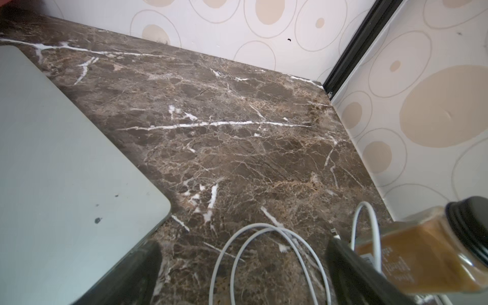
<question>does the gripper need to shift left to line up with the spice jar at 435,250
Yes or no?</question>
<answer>no</answer>
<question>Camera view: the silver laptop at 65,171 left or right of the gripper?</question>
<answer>left</answer>
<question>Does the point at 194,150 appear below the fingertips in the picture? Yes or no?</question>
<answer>no</answer>
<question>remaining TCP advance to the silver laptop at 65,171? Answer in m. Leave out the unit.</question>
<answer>0.061</answer>
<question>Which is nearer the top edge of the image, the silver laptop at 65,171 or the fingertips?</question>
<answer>the silver laptop at 65,171</answer>
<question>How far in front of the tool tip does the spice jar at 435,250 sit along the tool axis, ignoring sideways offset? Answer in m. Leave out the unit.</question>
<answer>0.013</answer>
